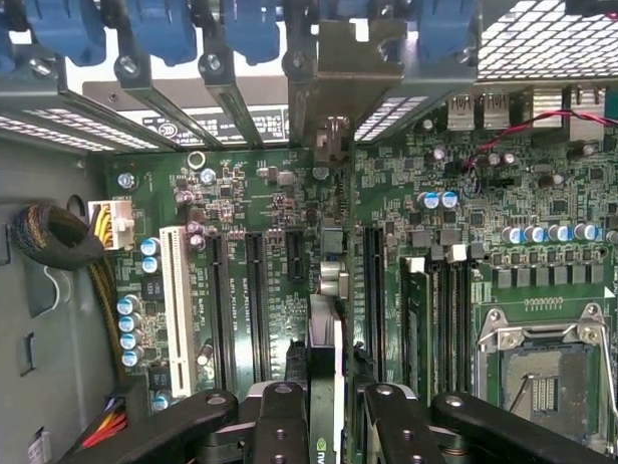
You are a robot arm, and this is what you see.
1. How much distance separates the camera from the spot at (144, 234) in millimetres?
205 mm or so.
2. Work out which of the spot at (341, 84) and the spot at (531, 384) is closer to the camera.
Closer: the spot at (341, 84)
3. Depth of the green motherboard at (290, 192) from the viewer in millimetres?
208 mm, roughly.
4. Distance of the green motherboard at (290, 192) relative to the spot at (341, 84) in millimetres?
Around 107 mm.
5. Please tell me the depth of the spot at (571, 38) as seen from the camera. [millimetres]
Approximately 127 mm.
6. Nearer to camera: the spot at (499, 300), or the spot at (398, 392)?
the spot at (398, 392)
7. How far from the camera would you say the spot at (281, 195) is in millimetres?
208 mm, roughly.
